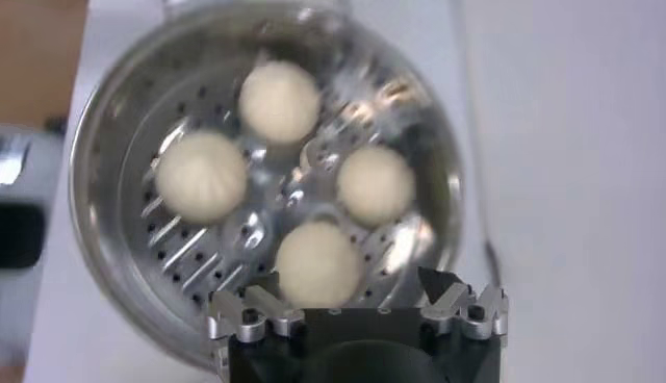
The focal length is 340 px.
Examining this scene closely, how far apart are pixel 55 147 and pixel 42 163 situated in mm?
54

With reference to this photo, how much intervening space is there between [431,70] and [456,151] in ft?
1.14

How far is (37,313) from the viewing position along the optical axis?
375mm

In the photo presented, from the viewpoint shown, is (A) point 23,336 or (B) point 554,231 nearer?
(B) point 554,231

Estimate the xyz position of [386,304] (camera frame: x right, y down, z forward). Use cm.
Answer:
(4.8, 10.1, 32.6)

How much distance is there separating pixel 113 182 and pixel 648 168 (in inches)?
34.56

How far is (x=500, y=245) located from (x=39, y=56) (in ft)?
4.82

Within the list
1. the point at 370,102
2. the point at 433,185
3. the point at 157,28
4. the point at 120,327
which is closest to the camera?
the point at 157,28

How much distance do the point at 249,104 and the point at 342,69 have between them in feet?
0.33

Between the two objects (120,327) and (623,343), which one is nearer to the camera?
(120,327)

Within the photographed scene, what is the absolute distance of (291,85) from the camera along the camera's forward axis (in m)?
0.31

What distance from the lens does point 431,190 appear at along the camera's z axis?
0.32 m

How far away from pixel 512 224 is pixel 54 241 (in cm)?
63.7

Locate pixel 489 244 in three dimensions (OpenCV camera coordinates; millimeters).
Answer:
(242, 73, 538)

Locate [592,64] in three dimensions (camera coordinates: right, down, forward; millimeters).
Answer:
(521, -272, 689)

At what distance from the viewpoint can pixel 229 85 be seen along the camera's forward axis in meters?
0.34

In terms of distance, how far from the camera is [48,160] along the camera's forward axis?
0.86 meters

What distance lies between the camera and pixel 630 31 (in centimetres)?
73.8

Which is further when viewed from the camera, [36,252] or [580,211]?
[36,252]

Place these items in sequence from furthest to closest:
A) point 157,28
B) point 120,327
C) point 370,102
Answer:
point 120,327 → point 370,102 → point 157,28

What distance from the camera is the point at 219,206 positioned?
0.28 meters

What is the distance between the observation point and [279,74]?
0.31 metres

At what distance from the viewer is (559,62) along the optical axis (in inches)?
26.24
